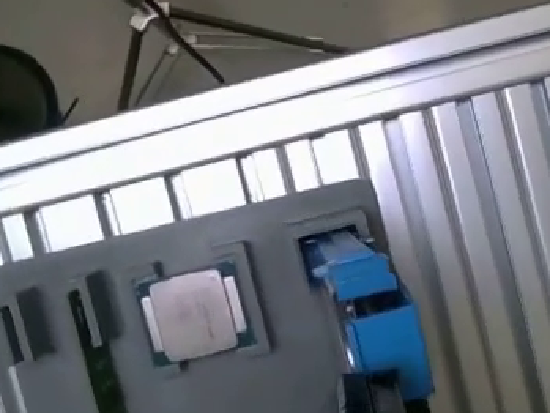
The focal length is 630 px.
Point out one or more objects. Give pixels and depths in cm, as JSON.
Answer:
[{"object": "green memory stick", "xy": [101, 383], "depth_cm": 32.0}]

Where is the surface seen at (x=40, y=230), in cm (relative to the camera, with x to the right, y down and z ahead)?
(-12.6, 1.3, 34.4)

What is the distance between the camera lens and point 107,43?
1131mm

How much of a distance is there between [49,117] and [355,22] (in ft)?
1.836

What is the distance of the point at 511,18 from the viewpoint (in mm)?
328

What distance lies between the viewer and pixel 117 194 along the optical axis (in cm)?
33.8

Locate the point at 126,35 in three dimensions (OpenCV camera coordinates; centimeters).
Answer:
(-26.3, -30.5, 112.8)

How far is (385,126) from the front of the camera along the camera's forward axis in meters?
0.333

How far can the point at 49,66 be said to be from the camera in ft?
3.739

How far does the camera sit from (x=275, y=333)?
0.326 m

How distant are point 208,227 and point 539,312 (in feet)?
0.598

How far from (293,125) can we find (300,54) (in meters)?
0.776

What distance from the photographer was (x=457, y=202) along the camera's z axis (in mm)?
330

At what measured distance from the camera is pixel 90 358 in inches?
12.47

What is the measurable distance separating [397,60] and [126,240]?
17.1 cm
